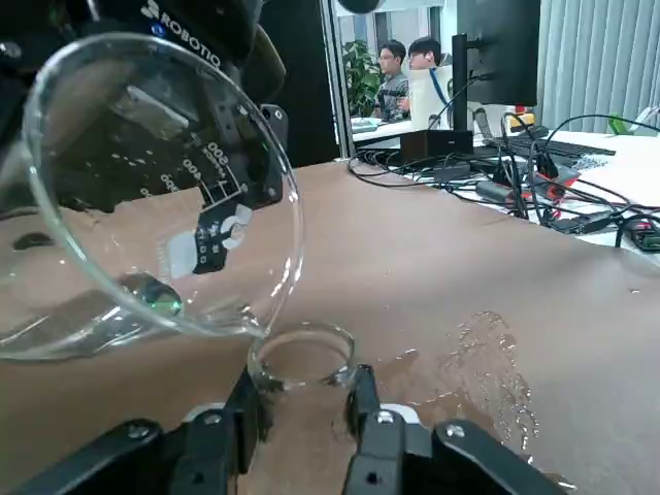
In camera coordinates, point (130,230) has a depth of 25 centimeters.
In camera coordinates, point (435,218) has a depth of 68 centimeters.
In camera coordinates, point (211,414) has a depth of 12 centimeters.
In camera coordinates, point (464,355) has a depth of 34 centimeters.
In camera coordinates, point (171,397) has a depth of 34 centimeters.
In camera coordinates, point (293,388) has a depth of 12 centimeters.
